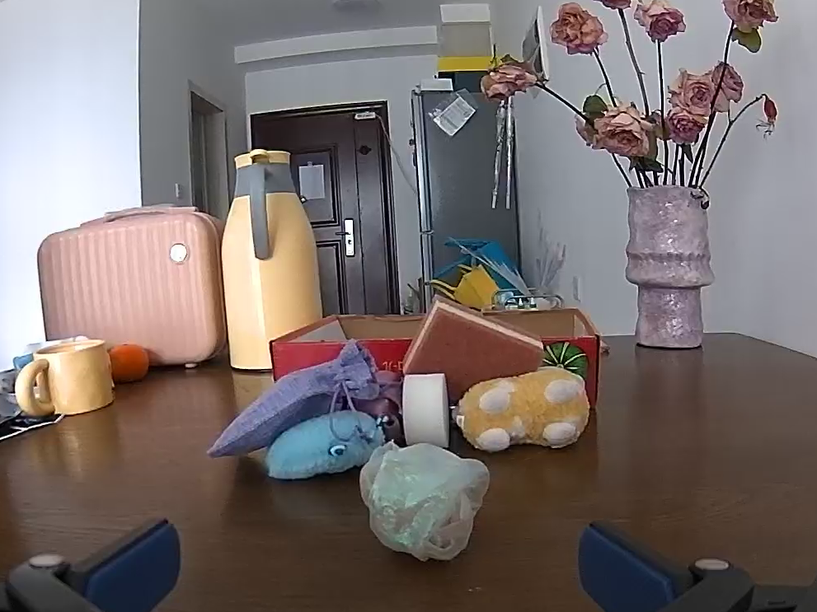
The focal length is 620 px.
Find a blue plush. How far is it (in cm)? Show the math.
Location: (336, 441)
Edges: (265, 459), (381, 430)
Size in the image = sqrt((381 - 265)**2 + (459 - 430)**2) = 120 px
Real size ~ 8.6 cm
Distance = focal length * real size / size in the image = 620 * 8.6 / 120 = 44.4 cm
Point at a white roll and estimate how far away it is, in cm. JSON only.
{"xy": [423, 390], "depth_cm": 46.7}
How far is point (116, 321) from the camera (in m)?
0.89
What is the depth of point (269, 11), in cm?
380.0
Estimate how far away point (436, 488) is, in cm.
29.8
